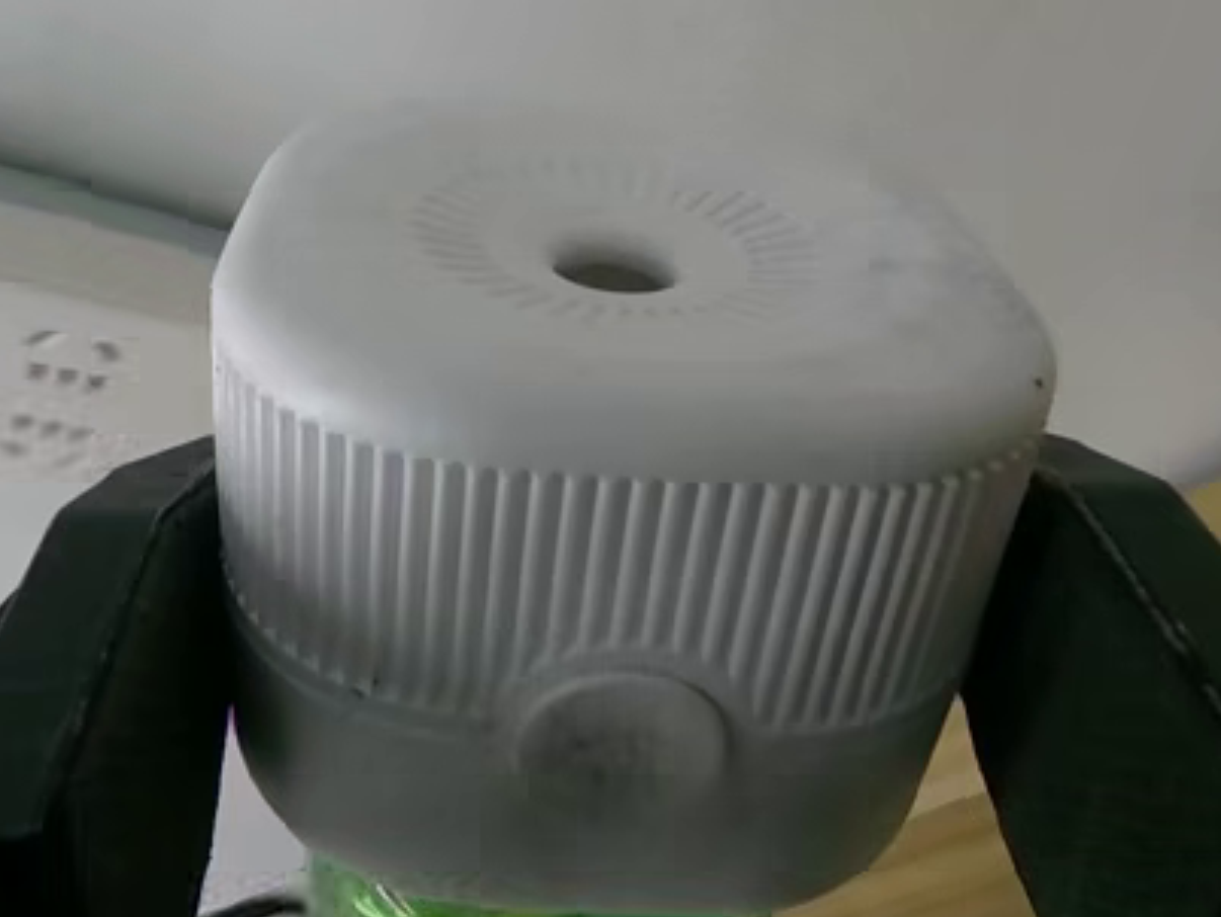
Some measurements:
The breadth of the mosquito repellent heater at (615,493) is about 0.051 m.
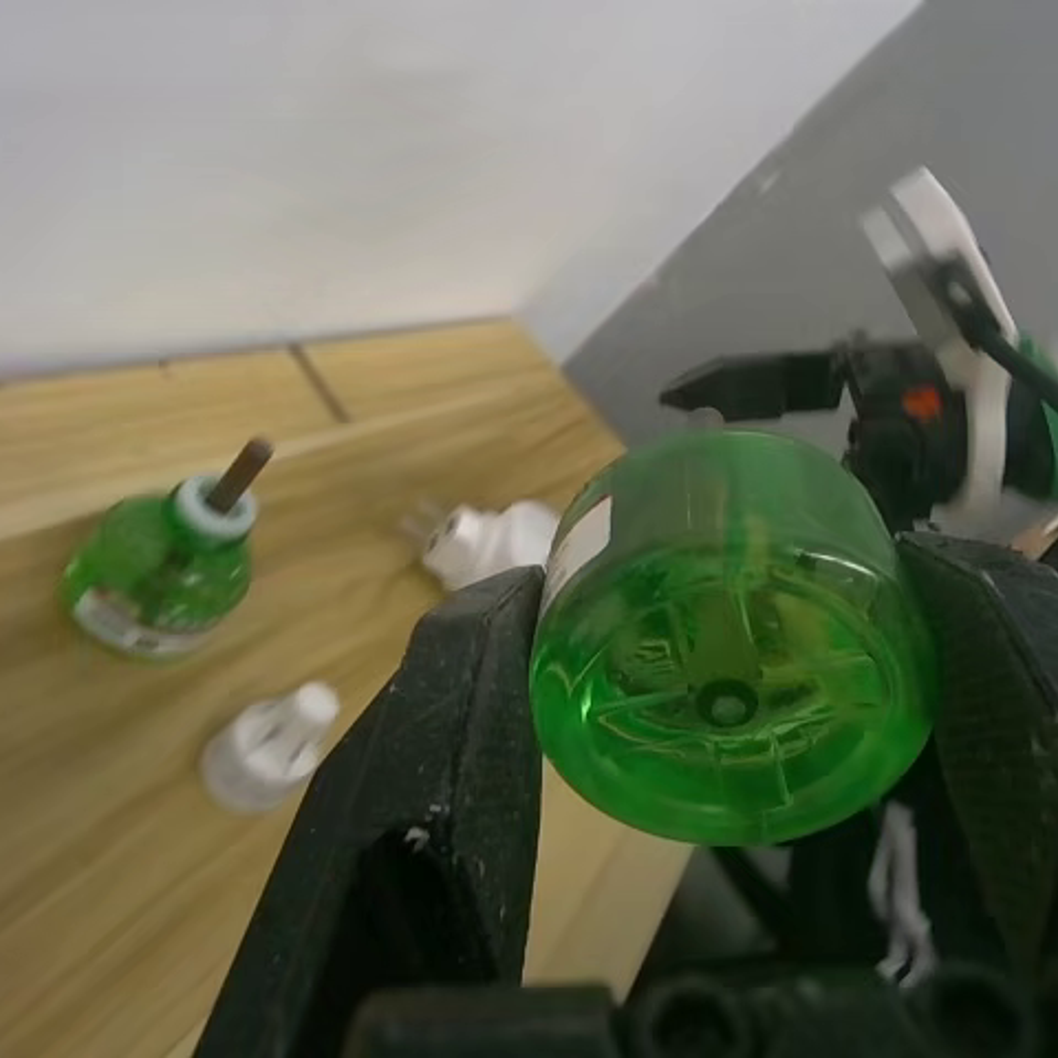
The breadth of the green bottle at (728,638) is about 0.042 m.
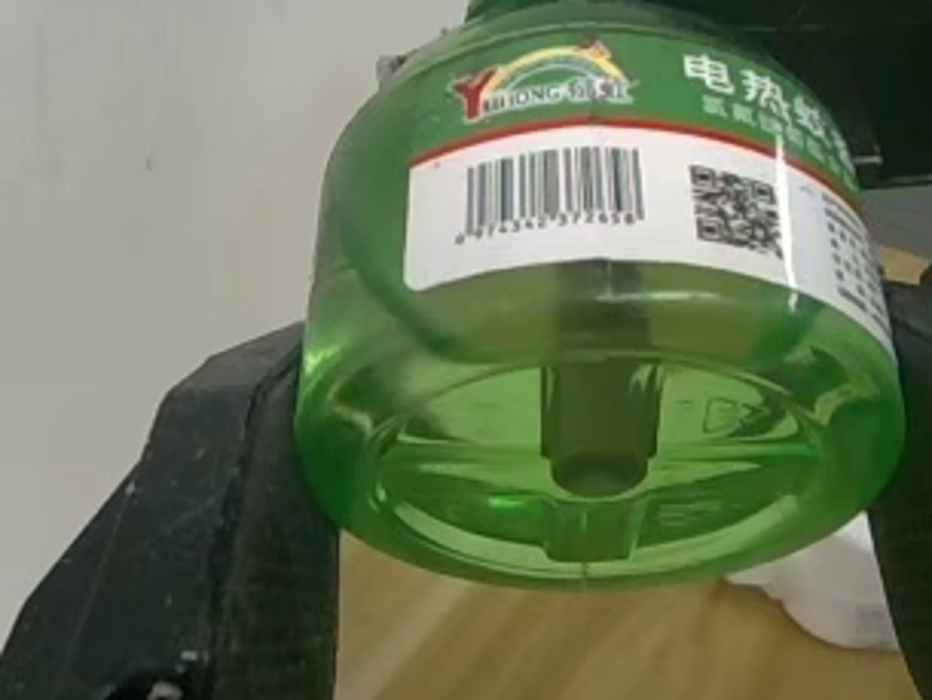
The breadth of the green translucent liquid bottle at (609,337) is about 0.040 m.
